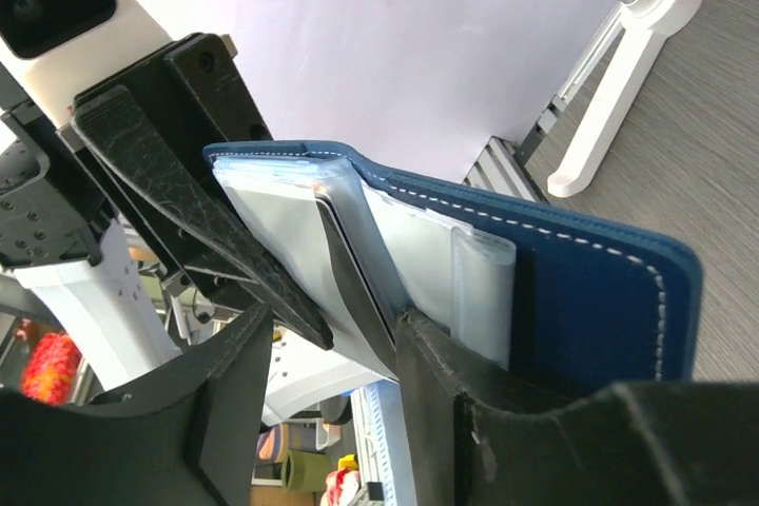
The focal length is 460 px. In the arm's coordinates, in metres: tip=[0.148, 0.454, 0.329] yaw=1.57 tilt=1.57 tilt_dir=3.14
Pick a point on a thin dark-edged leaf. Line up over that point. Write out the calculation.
Thin dark-edged leaf: pixel (346, 258)
Going straight down, the gripper lands at: (350, 317)
Gap right in the image ≈ 0.023 m
Gap up in the image ≈ 0.004 m
Image right, in the arm's axes = (cos(yaw), sin(yaw)) = (cos(1.57), sin(1.57)) = (0.001, 1.000)
Image up, in the arm's axes = (-sin(yaw), cos(yaw)) = (-1.000, 0.001)
Move = gap right * image right + gap up * image up = 0.023 * (0.001, 1.000) + 0.004 * (-1.000, 0.001) = (-0.004, 0.023) m
Goal = tip + move = (0.148, 0.454) + (-0.004, 0.023) = (0.144, 0.477) m
Length of the move = sqrt((-0.004)^2 + 0.023^2) = 0.023 m
Lined up already (within 0.02 m)? 0.023 >= 0.02, so no
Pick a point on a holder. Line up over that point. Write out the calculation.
Holder: pixel (585, 296)
Going straight down, the gripper lands at: (350, 317)
Gap right in the image ≈ 0.066 m
Gap up in the image ≈ -0.029 m (measured parallel to the ground, though from here the point appears above the landing spot)
Image right, in the arm's axes = (cos(yaw), sin(yaw)) = (cos(1.57), sin(1.57)) = (0.001, 1.000)
Image up, in the arm's axes = (-sin(yaw), cos(yaw)) = (-1.000, 0.001)
Move = gap right * image right + gap up * image up = 0.066 * (0.001, 1.000) + (-0.029) * (-1.000, 0.001) = (0.029, 0.066) m
Goal = tip + move = (0.148, 0.454) + (0.029, 0.066) = (0.177, 0.520) m
Length of the move = sqrt(0.029^2 + 0.066^2) = 0.072 m
Lined up already (within 0.02 m)? 0.072 >= 0.02, so no
